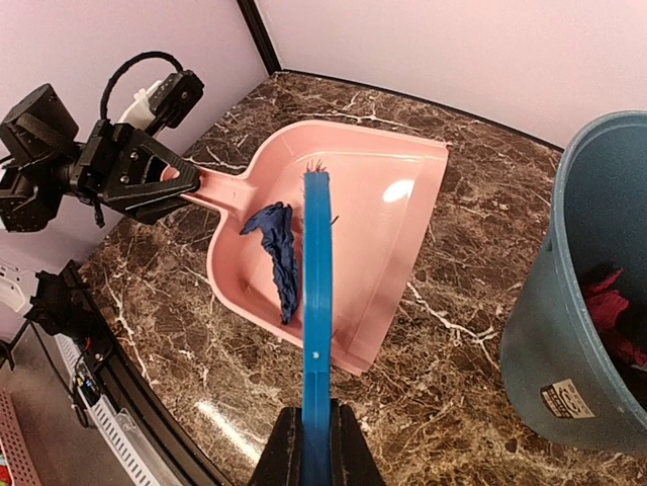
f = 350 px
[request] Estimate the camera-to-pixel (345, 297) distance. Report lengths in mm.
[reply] 191 mm
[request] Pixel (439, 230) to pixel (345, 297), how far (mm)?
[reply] 330 mm
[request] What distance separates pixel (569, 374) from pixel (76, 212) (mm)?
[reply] 848 mm
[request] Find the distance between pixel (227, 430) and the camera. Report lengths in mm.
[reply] 399 mm
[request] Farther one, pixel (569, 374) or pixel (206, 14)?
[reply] Pixel (206, 14)
